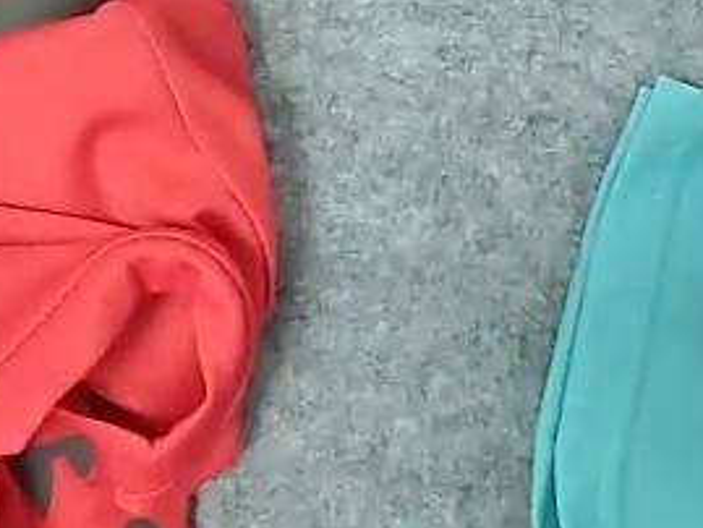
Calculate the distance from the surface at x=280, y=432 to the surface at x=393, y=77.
around 10.0 centimetres

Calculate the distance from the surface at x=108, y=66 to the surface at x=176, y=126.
around 2.0 centimetres

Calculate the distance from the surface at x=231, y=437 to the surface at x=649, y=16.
around 15.9 centimetres

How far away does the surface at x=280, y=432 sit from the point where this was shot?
around 30.0 centimetres

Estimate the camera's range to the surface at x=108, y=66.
around 27.4 centimetres

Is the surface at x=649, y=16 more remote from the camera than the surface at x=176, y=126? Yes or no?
yes

